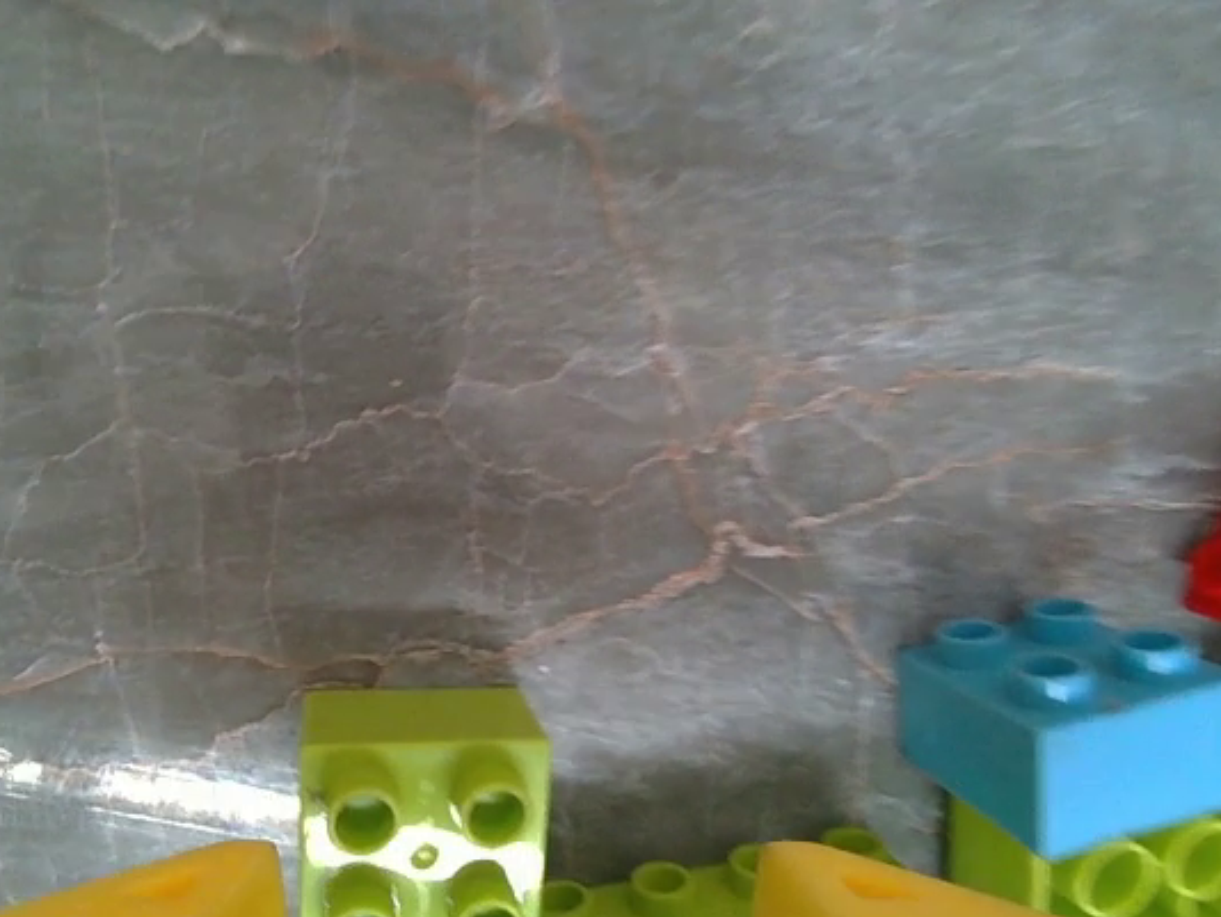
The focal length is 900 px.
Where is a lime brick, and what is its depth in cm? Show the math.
Position in the image: (421, 783)
Edges: (300, 830), (545, 830)
Size in the image = 545 - 300 = 245 px
True size ≈ 3.1 cm
Distance from the camera = focal length * true size / size in the image = 900 * 3.1 / 245 = 11.4 cm
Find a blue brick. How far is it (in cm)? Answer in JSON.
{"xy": [1082, 732], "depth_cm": 11.4}
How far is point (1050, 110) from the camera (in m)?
0.129
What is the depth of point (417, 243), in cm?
11.7
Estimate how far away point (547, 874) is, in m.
0.141
